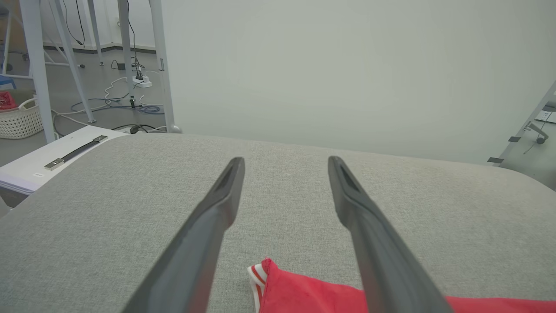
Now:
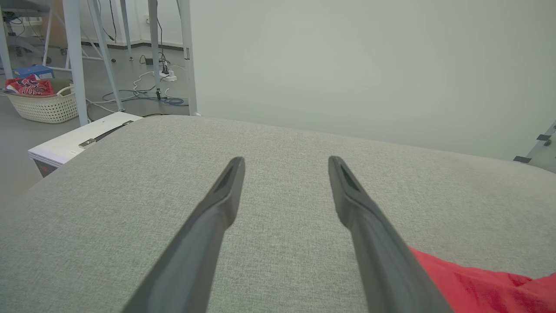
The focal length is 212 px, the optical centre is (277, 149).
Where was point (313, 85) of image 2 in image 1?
[295, 95]
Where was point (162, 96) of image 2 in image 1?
[137, 104]
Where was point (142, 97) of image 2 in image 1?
[115, 105]
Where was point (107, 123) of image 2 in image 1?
[76, 139]
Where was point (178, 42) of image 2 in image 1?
[152, 45]
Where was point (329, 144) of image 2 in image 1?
[314, 160]
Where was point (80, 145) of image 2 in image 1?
[46, 166]
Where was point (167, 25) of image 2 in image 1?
[139, 27]
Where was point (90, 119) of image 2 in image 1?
[57, 132]
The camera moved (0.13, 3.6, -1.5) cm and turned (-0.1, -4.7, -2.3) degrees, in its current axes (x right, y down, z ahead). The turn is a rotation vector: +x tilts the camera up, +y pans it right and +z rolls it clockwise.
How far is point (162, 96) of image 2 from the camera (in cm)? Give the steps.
Match in image 1: (137, 104)
Lens distortion: small
Corrected for the turn = (137, 104) rotated by (0.1, 4.7, 2.3) degrees = (162, 101)
Parallax in y = 101 − 96 = 5 px, too small to triangulate
Depth ≈ 150.8 cm
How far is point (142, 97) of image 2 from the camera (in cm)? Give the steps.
Match in image 1: (115, 105)
Lens distortion: small
Corrected for the turn = (115, 105) rotated by (0.1, 4.7, 2.3) degrees = (143, 101)
Parallax in y = 101 − 97 = 4 px, too small to triangulate
Depth ≈ 145.3 cm
